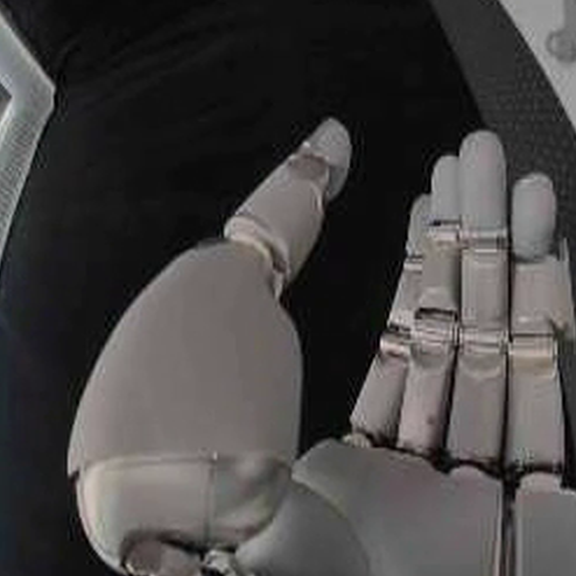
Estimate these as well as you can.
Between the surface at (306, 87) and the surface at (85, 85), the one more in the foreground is the surface at (306, 87).
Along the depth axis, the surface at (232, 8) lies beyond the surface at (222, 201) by 28.8 cm.
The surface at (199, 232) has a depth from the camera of 96.4 cm.
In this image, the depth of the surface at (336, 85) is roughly 95.0 cm.
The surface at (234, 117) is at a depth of 105.1 cm.
